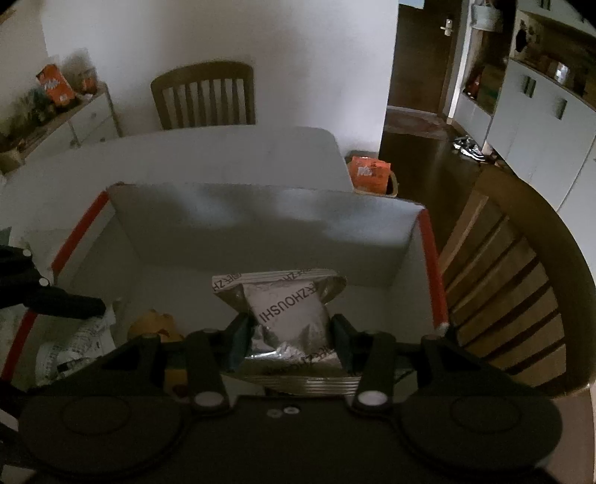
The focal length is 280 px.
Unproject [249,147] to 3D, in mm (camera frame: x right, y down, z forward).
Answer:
(-75, -185, 451)

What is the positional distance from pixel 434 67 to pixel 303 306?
3027mm

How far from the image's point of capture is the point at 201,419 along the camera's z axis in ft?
0.156

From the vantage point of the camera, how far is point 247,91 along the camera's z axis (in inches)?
37.35

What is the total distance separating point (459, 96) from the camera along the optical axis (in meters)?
2.041

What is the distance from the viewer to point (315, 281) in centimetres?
15.1

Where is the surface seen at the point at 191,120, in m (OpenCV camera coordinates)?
(-0.452, -0.605, 1.085)

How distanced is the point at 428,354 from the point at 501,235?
51.3 cm

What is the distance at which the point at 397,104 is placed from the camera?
241.2 cm

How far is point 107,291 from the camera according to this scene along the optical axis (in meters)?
0.226

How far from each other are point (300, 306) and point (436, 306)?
7.7 centimetres

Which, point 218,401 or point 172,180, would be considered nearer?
point 218,401

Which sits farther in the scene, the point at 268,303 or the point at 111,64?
the point at 111,64

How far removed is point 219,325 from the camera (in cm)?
24.5

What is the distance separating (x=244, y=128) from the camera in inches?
19.73

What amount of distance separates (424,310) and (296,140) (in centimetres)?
39.6

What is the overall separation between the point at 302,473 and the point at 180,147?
1.767 ft

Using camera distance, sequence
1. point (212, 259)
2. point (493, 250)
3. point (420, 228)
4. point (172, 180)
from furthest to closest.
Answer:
point (493, 250) → point (172, 180) → point (212, 259) → point (420, 228)

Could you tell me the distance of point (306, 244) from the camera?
0.234m

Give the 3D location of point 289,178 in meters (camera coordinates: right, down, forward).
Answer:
(-0.004, -0.108, 0.388)

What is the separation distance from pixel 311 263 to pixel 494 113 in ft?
7.852

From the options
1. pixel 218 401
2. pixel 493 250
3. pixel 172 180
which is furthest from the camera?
pixel 493 250

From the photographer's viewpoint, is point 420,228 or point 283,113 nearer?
point 420,228
